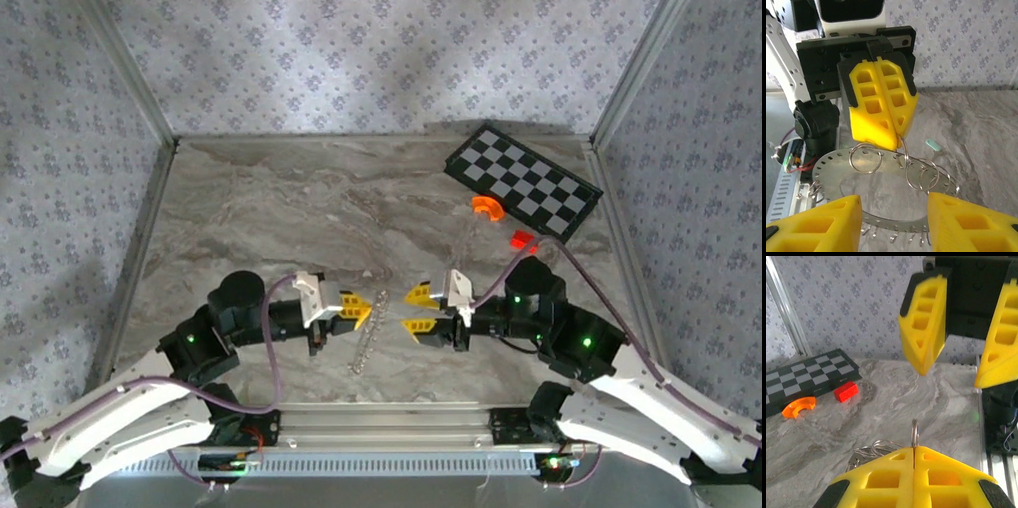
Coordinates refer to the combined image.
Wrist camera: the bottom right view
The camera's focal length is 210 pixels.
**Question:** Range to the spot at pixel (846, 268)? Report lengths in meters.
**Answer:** Roughly 0.694 meters.

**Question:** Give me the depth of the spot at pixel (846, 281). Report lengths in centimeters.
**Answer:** Roughly 71.9 centimeters.

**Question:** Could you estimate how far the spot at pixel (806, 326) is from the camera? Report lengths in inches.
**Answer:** Roughly 34.7 inches.

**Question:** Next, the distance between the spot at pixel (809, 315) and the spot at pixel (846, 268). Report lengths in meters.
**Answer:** Roughly 0.255 meters.

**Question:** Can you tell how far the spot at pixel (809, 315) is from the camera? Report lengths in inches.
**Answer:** Roughly 33.2 inches.

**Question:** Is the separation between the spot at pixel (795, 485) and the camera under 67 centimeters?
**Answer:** Yes.

